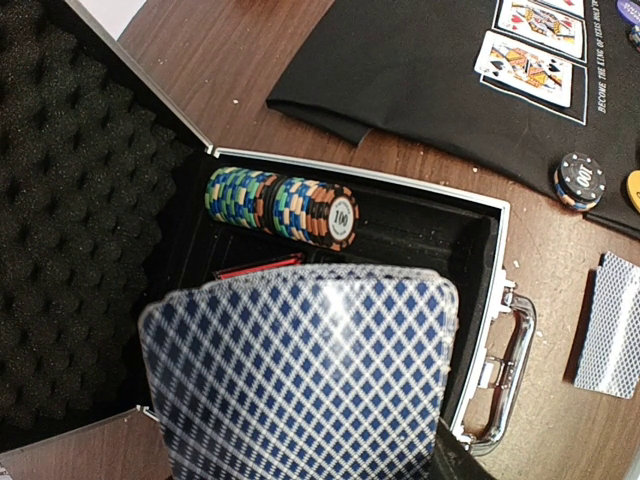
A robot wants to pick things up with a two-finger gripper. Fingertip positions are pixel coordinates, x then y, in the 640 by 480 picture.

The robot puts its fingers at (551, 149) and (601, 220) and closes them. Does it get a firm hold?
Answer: Yes

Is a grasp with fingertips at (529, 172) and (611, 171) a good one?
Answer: Yes

